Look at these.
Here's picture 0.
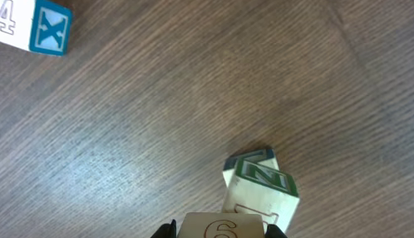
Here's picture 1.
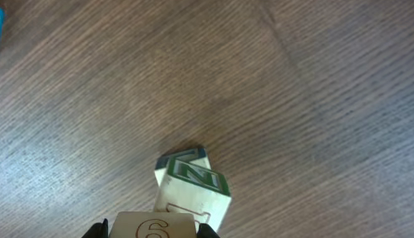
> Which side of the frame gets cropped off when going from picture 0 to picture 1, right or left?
left
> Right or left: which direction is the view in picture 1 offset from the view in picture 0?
right
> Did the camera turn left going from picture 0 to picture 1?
no
